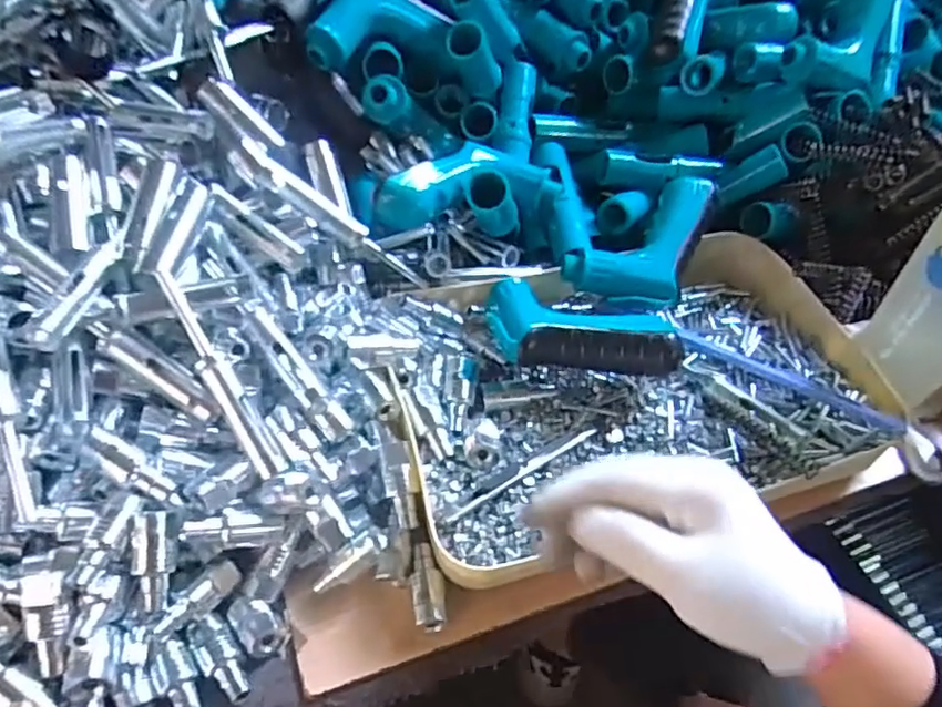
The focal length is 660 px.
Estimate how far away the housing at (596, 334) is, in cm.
44.3
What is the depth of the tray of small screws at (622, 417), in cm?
46.2
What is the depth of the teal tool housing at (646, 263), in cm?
49.8
